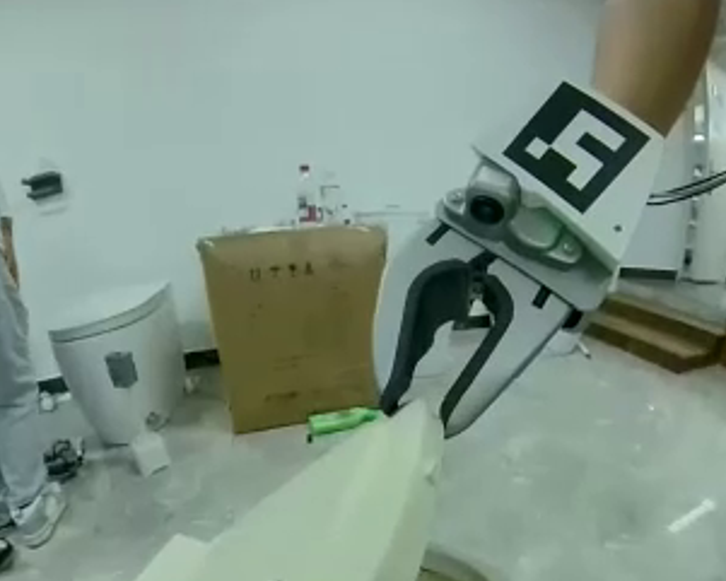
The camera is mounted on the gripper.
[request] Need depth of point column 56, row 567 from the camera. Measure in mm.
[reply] 546 mm or so.
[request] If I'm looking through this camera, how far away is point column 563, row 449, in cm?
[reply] Point column 563, row 449 sits about 102.6 cm away.
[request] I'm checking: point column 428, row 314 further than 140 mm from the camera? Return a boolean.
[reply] true
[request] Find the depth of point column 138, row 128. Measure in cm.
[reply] Depth: 169.1 cm.
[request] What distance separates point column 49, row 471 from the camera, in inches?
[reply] Somewhere near 34.2 in.
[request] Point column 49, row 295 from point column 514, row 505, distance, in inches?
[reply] Around 90.7 in, point to point.
